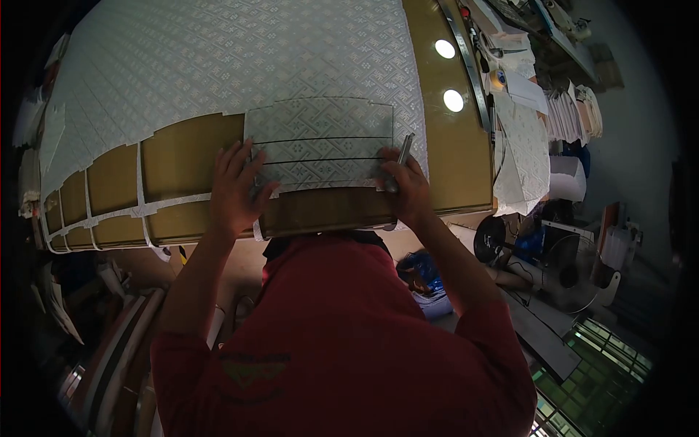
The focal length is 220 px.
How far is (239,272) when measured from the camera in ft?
4.076

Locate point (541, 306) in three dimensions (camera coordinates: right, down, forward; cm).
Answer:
(164.0, 78.0, 119.9)

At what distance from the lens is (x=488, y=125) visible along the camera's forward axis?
0.437 m

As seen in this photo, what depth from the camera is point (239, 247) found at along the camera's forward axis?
1.334m

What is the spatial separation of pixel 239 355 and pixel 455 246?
1.189 feet

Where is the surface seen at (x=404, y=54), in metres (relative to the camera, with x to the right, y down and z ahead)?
(0.124, -0.334, 0.374)

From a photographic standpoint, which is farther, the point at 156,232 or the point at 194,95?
the point at 156,232

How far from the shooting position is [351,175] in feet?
1.318

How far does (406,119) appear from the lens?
40.0cm

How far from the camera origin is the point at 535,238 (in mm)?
1567

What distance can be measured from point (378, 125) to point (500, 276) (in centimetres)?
182.9

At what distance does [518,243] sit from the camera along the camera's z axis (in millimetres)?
1633

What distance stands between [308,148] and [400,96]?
0.212 metres

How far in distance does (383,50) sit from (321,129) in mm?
223

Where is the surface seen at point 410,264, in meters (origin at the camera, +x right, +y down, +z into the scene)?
(0.420, 0.335, 1.400)

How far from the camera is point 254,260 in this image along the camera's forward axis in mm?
1362

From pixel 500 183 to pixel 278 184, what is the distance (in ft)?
1.742

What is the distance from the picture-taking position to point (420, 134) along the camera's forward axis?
408 mm

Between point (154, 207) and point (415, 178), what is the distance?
1.697 ft
